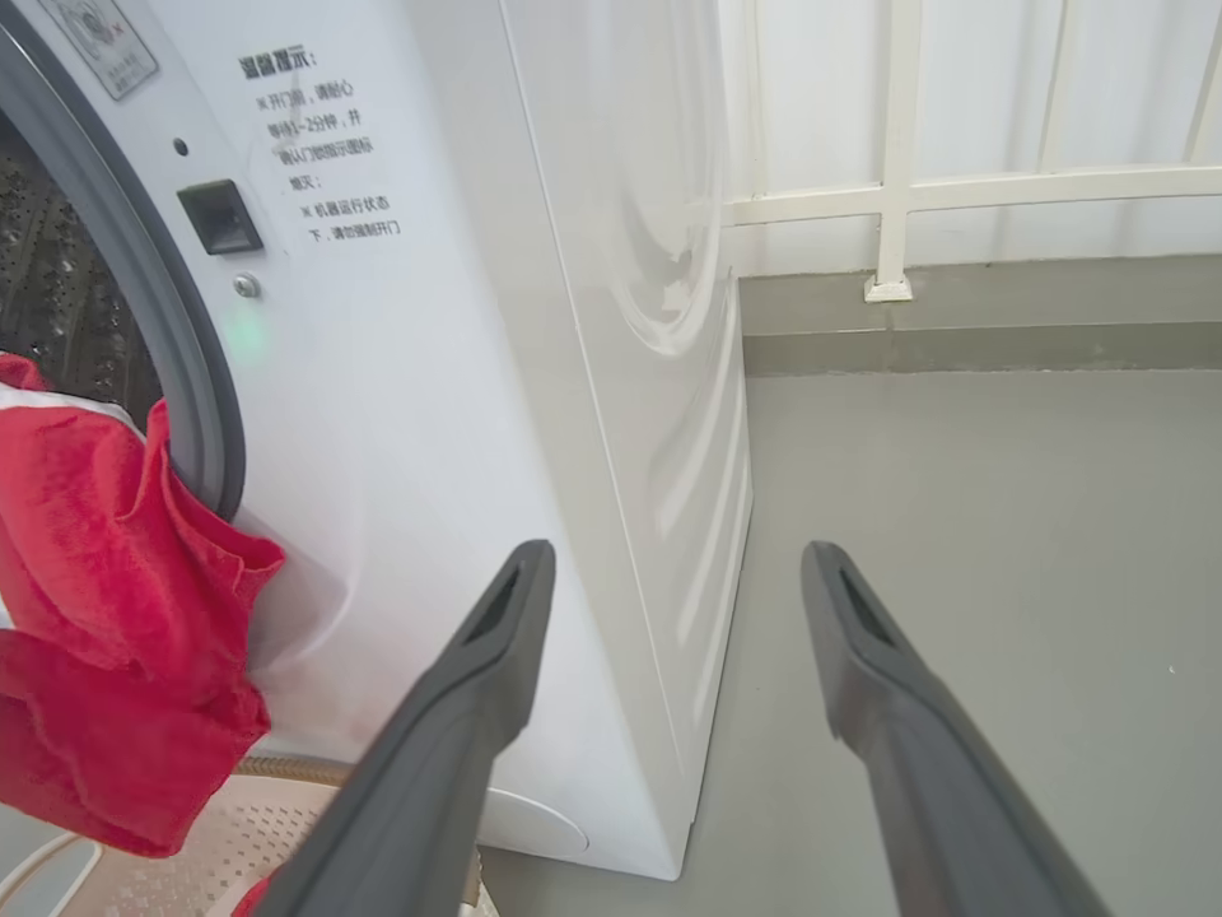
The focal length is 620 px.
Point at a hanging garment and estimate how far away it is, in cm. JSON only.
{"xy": [99, 575], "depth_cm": 29.8}
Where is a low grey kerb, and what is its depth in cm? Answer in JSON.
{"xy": [1116, 333], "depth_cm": 90.4}
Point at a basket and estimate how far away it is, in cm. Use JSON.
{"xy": [227, 841], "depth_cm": 46.8}
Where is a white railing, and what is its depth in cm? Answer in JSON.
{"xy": [900, 191], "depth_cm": 96.7}
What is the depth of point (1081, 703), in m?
0.54
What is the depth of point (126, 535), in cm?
29.2
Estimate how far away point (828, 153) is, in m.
1.03
